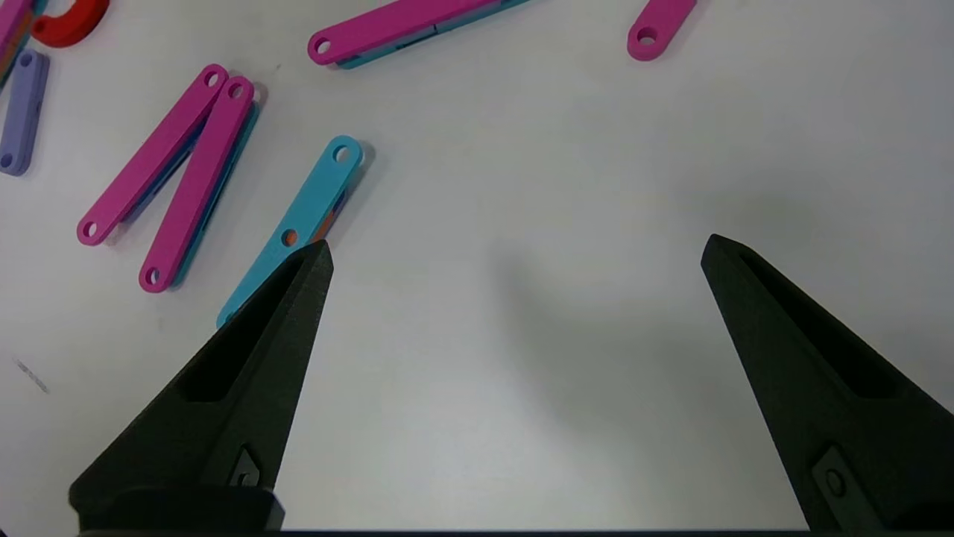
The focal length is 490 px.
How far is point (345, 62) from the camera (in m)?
0.264
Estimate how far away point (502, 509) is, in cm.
20.6
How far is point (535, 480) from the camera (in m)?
0.205
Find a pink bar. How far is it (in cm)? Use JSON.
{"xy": [233, 105], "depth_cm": 26.7}
